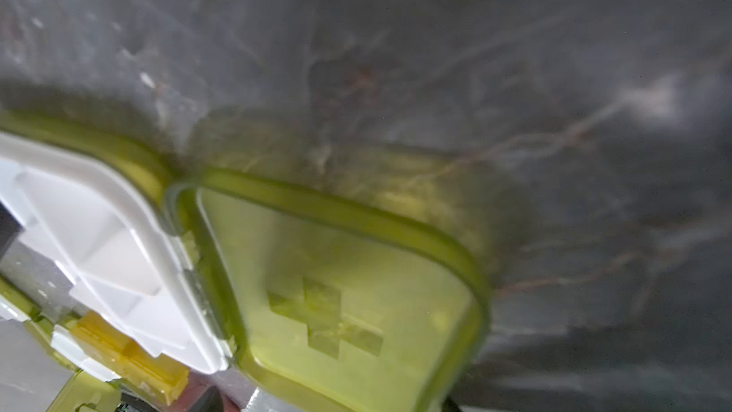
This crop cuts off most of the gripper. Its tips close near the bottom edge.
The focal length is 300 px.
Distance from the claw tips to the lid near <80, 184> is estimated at eighty-nine millimetres.
